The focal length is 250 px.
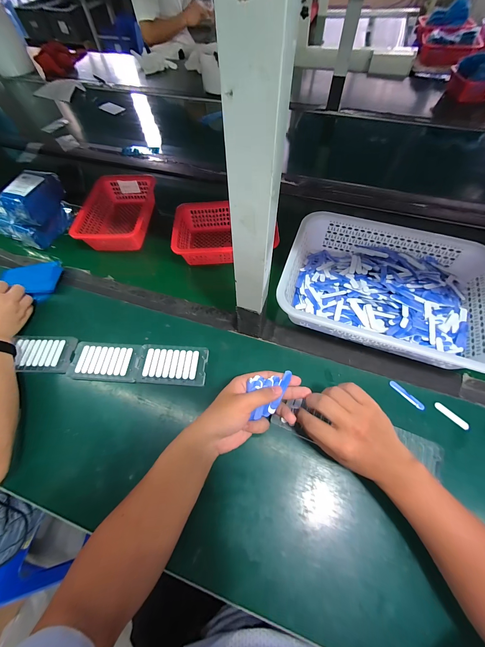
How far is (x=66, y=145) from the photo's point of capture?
0.86 m

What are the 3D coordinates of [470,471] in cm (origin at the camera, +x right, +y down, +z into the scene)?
(34.5, 22.4, 37.5)

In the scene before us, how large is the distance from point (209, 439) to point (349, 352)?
0.930ft

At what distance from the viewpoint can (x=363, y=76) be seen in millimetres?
1194

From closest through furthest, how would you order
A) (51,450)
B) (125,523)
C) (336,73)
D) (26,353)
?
(125,523) < (51,450) < (26,353) < (336,73)

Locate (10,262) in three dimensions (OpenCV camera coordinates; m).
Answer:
(-0.530, -0.140, 0.565)

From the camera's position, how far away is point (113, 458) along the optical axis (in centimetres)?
38.3

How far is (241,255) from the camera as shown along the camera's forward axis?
11.59 inches

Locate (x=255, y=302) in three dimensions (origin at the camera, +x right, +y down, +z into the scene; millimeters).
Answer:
(19, -31, 369)

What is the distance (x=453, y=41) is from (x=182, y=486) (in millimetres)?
1801

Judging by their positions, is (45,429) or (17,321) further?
(17,321)

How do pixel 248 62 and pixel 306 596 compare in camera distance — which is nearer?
pixel 248 62

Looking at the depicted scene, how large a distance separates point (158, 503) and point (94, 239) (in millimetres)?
541

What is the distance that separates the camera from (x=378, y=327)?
446 millimetres

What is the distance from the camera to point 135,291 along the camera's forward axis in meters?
0.54

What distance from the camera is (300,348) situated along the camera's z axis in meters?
0.46

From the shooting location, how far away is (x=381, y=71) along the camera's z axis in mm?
1140

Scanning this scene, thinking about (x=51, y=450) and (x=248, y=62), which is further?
(x=51, y=450)

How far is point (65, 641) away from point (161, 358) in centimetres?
31.7

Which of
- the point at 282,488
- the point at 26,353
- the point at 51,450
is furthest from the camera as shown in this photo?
the point at 26,353

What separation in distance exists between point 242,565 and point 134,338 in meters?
0.39

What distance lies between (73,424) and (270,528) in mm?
341

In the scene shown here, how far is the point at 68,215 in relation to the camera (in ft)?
2.10
